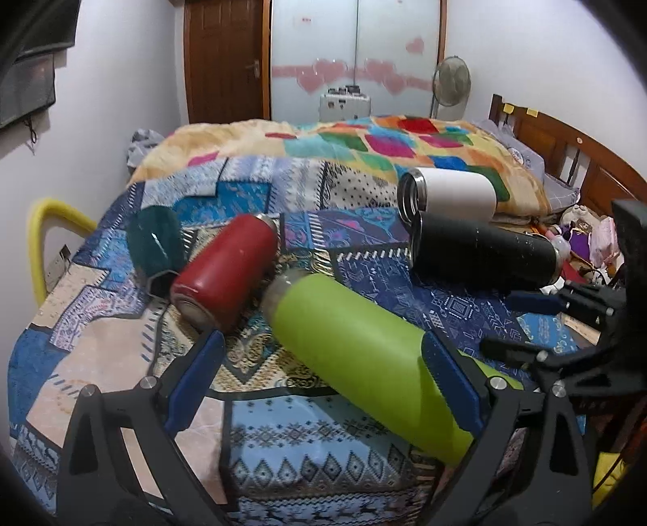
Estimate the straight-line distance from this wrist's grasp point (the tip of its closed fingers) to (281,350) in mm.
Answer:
72

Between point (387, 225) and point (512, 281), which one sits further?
point (387, 225)

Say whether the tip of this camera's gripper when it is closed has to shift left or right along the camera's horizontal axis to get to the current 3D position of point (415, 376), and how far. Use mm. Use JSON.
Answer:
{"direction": "right", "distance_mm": 46}

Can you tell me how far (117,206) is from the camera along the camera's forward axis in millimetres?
496

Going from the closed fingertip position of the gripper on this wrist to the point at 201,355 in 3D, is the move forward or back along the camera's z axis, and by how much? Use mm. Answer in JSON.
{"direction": "back", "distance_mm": 46}

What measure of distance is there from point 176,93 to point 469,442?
3015 millimetres

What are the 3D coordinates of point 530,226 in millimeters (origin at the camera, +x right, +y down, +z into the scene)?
(815, -134, 723)

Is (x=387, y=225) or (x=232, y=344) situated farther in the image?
(x=387, y=225)

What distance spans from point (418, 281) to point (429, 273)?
1.5cm

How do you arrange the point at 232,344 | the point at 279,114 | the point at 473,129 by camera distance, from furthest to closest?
the point at 279,114, the point at 473,129, the point at 232,344

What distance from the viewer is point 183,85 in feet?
5.972

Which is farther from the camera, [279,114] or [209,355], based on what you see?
[279,114]

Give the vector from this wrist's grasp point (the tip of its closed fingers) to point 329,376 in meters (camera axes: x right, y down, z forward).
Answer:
(0.003, 0.033, 0.003)

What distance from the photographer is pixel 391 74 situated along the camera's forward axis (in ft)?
5.339

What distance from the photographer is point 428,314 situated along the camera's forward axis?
21.2 centimetres

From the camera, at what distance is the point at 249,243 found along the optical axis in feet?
0.692

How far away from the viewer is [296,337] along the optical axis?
14.6 cm

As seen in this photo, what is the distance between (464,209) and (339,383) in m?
0.268

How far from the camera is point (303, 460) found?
0.114 metres

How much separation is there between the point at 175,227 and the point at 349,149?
528 millimetres

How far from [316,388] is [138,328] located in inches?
6.81

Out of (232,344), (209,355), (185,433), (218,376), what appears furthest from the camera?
(232,344)

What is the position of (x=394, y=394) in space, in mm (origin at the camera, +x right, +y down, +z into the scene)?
(35, 68, 110)

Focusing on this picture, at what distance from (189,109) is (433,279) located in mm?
2904

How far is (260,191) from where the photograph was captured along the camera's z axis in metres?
0.487

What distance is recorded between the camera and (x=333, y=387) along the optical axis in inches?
5.32

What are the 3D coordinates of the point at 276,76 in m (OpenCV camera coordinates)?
(-0.382, -1.486, 1.575)
